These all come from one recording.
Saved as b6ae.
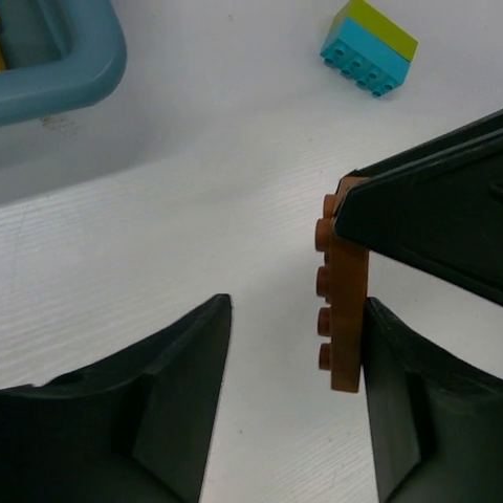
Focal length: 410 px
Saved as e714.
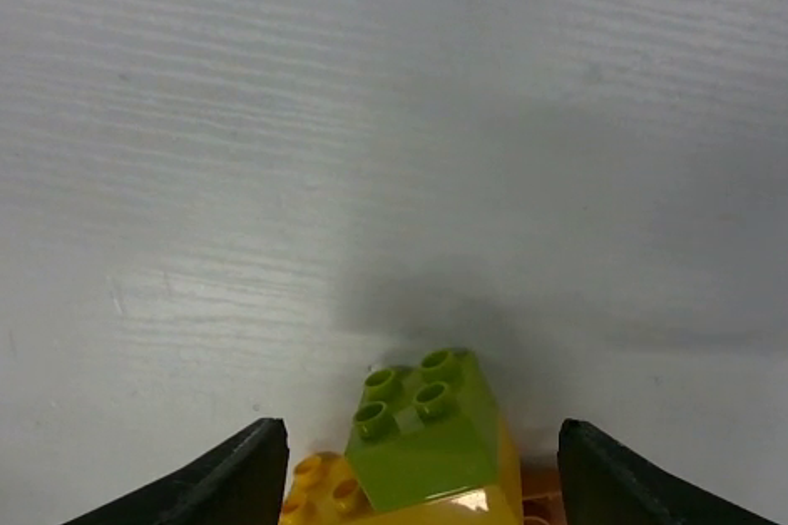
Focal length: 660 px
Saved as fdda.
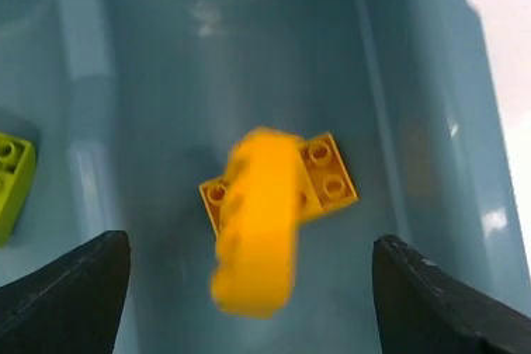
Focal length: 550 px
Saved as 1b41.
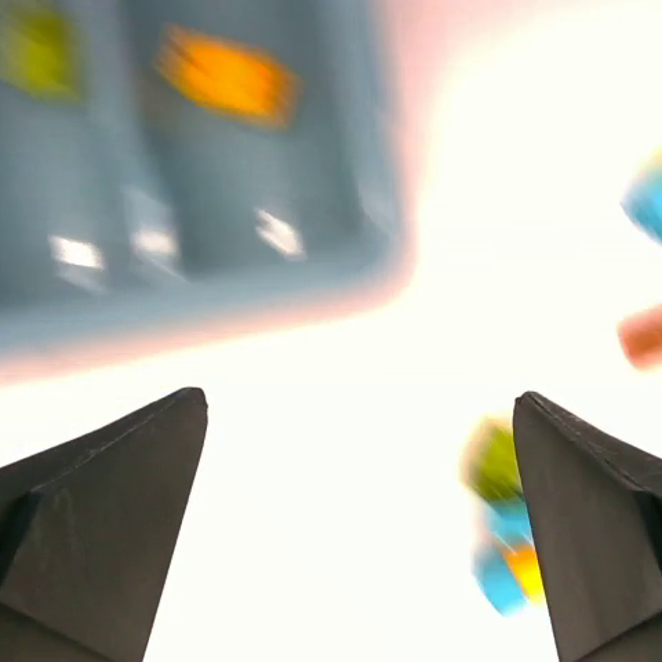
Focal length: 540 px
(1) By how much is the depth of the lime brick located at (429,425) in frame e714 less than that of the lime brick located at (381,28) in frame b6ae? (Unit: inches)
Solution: 6.2 in
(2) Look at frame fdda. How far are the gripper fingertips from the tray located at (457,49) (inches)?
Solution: 3.8 in
